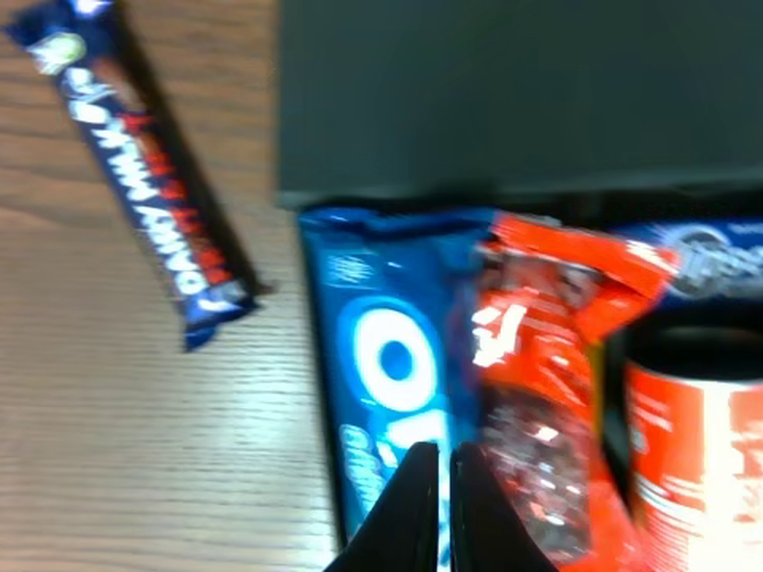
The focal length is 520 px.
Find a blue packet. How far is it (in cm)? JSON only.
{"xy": [739, 251], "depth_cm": 20.7}
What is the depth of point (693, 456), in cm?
19.3
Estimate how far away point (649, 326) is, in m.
0.222
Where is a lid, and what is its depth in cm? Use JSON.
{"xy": [506, 96], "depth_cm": 15.7}
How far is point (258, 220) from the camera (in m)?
0.229
